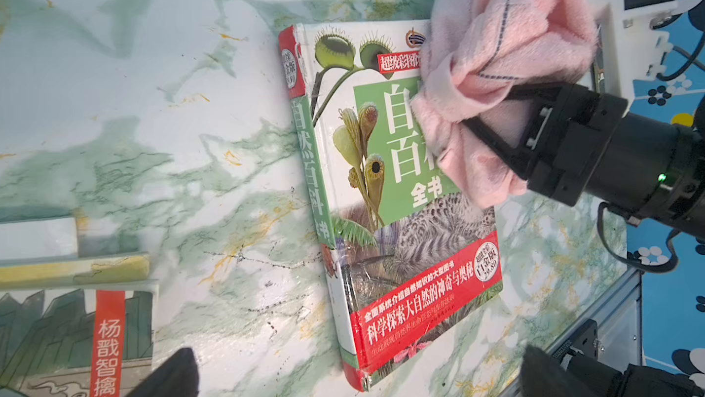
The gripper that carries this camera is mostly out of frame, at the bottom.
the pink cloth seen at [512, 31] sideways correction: Right 103 mm.
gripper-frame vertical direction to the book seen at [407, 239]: Down.
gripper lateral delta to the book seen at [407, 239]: Right 45 mm.
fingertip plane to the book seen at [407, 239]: 158 mm.
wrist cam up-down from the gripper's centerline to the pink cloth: Up 70 mm.
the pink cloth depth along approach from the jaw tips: 169 mm.
